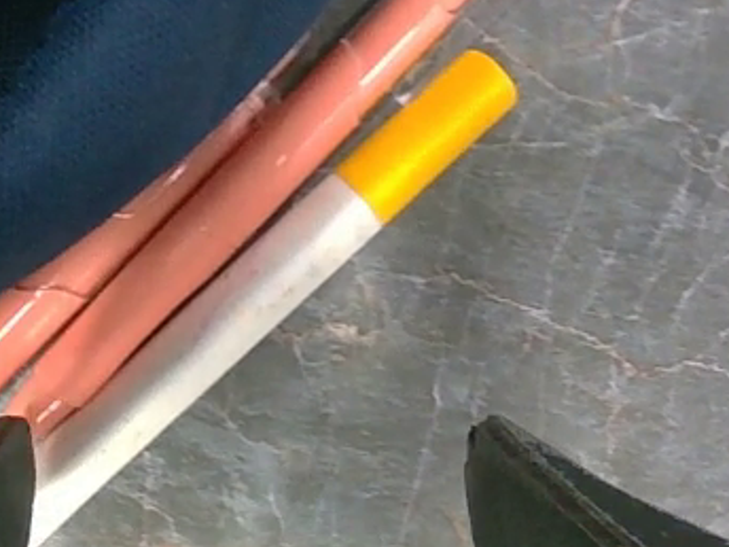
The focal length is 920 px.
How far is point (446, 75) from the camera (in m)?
0.15
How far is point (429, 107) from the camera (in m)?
0.15
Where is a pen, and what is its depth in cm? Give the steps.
Position in the image: (312, 242)
Edge pixels: (227, 269), (278, 323)
Size in pixels = sqrt((278 - 227)**2 + (323 - 269)**2) = 74 px
True size ~ 1.3 cm
Depth = focal length * true size / size in pixels = 920 * 1.3 / 74 = 16.2 cm
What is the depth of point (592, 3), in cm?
15.4
